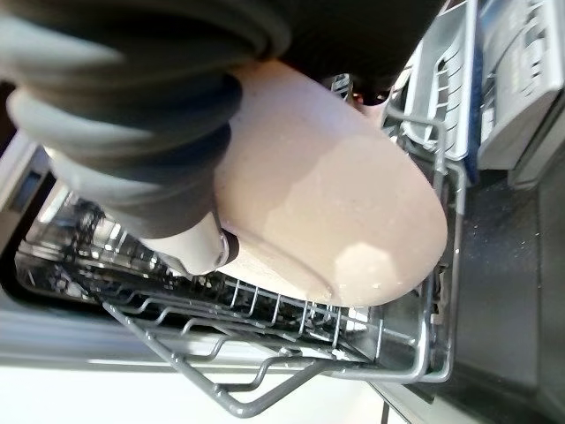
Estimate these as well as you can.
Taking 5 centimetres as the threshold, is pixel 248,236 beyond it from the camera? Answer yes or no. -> yes
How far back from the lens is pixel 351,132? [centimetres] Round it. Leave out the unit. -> 9
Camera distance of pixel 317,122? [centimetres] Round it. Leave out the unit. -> 9
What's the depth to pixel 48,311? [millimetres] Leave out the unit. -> 214
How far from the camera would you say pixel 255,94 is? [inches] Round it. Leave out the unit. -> 3
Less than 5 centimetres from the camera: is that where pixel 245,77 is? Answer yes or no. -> no
